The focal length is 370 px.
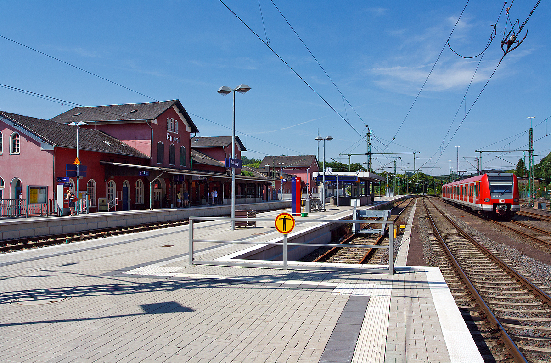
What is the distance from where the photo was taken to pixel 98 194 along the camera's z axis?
25859mm

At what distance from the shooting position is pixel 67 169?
22.8 meters

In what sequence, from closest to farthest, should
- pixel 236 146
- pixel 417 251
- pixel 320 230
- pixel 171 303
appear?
pixel 171 303 < pixel 417 251 < pixel 320 230 < pixel 236 146

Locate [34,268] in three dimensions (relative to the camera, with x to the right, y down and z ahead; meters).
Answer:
(-5.55, 2.00, 8.41)

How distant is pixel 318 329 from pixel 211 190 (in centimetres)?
3865

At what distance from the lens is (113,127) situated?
32.6 metres

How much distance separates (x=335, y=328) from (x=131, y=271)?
5.09 metres

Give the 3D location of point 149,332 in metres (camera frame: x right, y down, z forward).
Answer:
(-1.49, 1.80, 4.34)

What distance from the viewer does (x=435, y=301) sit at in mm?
5355

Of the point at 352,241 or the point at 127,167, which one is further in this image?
the point at 127,167

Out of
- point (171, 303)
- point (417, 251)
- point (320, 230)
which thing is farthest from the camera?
point (320, 230)

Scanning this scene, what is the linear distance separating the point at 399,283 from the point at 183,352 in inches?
162

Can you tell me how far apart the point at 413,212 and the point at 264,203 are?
1440cm

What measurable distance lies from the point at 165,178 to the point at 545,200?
140 ft

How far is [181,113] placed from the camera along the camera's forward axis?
36.6 meters

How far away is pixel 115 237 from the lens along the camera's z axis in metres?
15.0

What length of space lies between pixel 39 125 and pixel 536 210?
1637 inches

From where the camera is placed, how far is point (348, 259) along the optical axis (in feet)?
39.5

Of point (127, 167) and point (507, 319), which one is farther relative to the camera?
point (127, 167)

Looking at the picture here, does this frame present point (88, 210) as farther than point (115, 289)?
Yes

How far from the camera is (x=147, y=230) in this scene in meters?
17.8

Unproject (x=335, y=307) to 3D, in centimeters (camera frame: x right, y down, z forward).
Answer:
(85, 178, 518)

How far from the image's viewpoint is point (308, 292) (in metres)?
5.99
